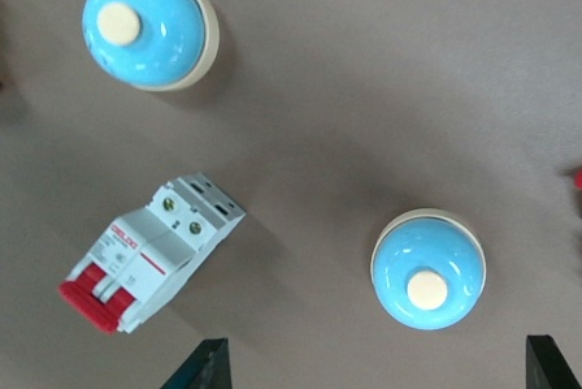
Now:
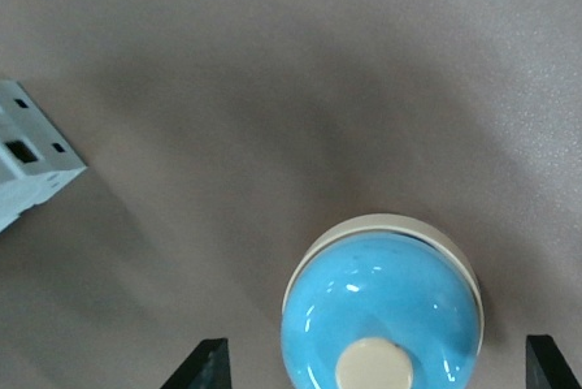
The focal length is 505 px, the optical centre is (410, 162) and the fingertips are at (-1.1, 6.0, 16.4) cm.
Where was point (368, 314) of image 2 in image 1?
[418, 261]
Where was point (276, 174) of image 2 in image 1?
[352, 198]
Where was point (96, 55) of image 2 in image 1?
[242, 150]
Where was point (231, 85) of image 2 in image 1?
[319, 152]
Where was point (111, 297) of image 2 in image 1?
[270, 286]
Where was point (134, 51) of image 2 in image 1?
[262, 144]
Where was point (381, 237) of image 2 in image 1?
[419, 221]
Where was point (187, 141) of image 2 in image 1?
[299, 188]
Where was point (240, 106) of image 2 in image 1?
[326, 163]
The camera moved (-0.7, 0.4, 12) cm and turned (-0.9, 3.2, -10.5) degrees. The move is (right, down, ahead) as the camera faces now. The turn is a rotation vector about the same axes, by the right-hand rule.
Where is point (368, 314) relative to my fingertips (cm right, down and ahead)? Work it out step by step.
In image 1: (418, 261)
Lens distortion: small
Without the rotation = (418, 261) rotated by (0.9, -3.2, 10.5) degrees = (373, 250)
Shift in y = 250 - 314 = -64 px
Pixels from centre = 250 - 162 = 88 px
Depth = (focal length · move down - pixels from centre · move ahead) / shift = (505 · 0.4 - 88 · 12) / (-64) = (202 - 1056) / (-64) = -854 / (-64) = 13.3 cm
Right of the camera = (x - centre x) · depth / focal length = (368 - 410) · 13.3 / 505 = -1.1 cm
Down from the camera = (y - centre y) · depth / focal length = (314 - 162) · 13.3 / 505 = 4.0 cm
From the fingertips = (right, down, depth) - fingertips = (-1.1, 4.0, 13.3) - (-1.1, 6.0, 16.4) = (0.0, -2.0, -3.1) cm
Between the fingers? no
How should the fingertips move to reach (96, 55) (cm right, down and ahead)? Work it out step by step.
In image 1: (242, 150)
Lens distortion: small
Without the rotation = (242, 150) rotated by (0.9, -3.2, 10.5) degrees = (216, 108)
Shift in x = 216 - 96 = 120 px
Pixels from centre = 216 - 410 = -194 px
Depth = (focal length · move right - pixels from centre · move ahead) / shift = (505 · (-0.7) - (-194) · 12) / 120 = (-353.5 - (-2328)) / 120 = 1974.5 / 120 = 16.5 cm
Right of the camera = (x - centre x) · depth / focal length = (96 - 410) · 16.5 / 505 = -10.3 cm
Down from the camera = (y - centre y) · depth / focal length = (55 - 162) · 16.5 / 505 = -3.5 cm
From the fingertips = (right, down, depth) - fingertips = (-10.3, -3.5, 16.5) - (-1.1, 6.0, 16.4) = (-9.2, -9.5, 0.1) cm
Between the fingers? no
